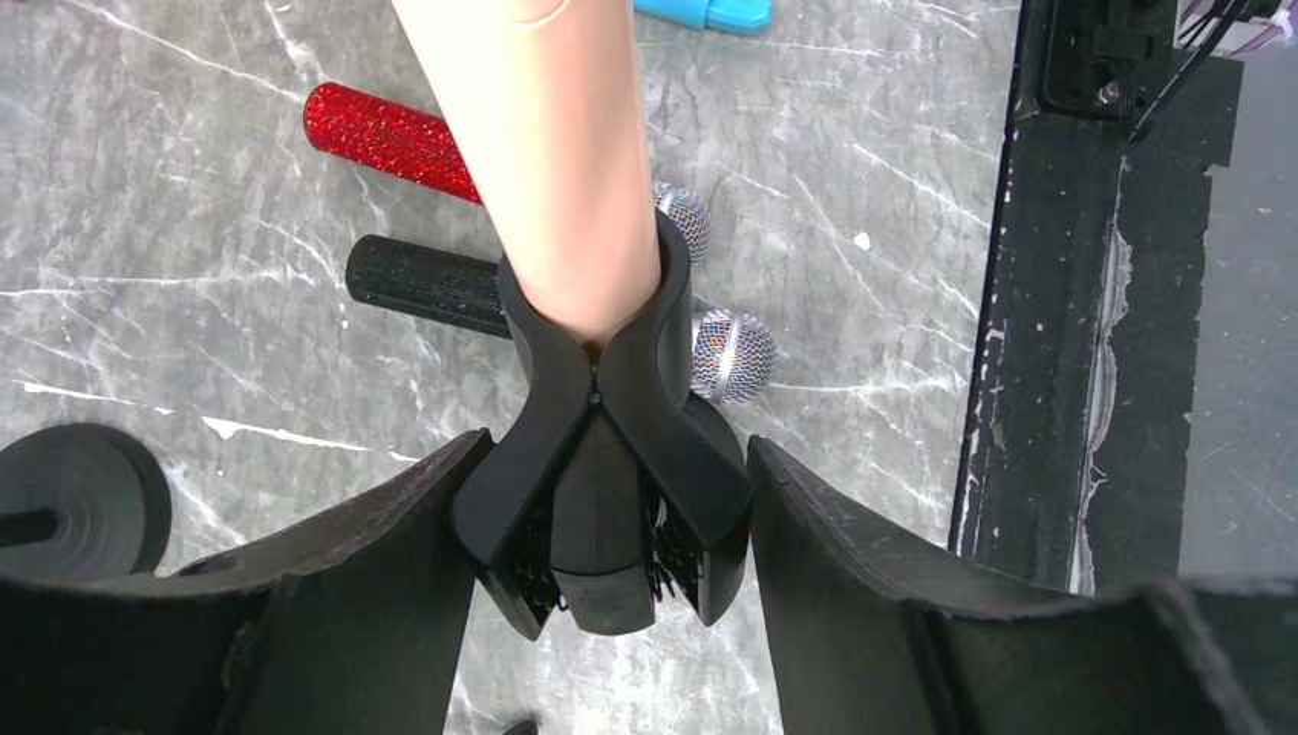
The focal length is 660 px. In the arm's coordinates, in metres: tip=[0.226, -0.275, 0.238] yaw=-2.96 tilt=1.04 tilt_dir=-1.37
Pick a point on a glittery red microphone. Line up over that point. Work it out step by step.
Glittery red microphone: at (394, 138)
Spot straight below the gripper: (620, 449)
Error right in the image ≈ -0.144 m
Error up in the image ≈ 0.177 m
Image right, in the arm's axes = (cos(yaw), sin(yaw)) = (cos(-2.96), sin(-2.96)) = (-0.984, -0.181)
Image up, in the arm's axes = (-sin(yaw), cos(yaw)) = (0.181, -0.984)
Move = error right · image right + error up · image up = -0.144 · (-0.984, -0.181) + 0.177 · (0.181, -0.984) = (0.174, -0.148) m
Target = tip + move = (0.226, -0.275) + (0.174, -0.148) = (0.400, -0.423) m
Length of the move = √(0.174² + (-0.148)²) = 0.228 m
Lined up to begin with (within 0.02 m)? 0.228 ≥ 0.02, so no
